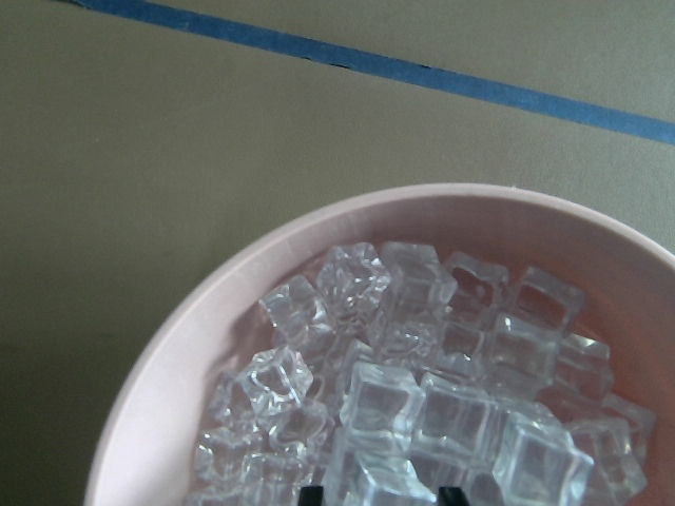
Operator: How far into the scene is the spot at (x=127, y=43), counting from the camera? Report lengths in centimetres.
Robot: ~23.0 centimetres
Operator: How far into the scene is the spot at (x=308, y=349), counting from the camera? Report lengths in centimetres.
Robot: ~17.8 centimetres
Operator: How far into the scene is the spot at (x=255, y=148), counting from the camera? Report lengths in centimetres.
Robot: ~22.9 centimetres
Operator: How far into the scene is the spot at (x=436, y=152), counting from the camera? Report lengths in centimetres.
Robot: ~22.8 centimetres
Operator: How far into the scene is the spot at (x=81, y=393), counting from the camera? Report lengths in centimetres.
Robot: ~22.6 centimetres
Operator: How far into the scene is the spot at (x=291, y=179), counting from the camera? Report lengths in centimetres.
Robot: ~22.8 centimetres
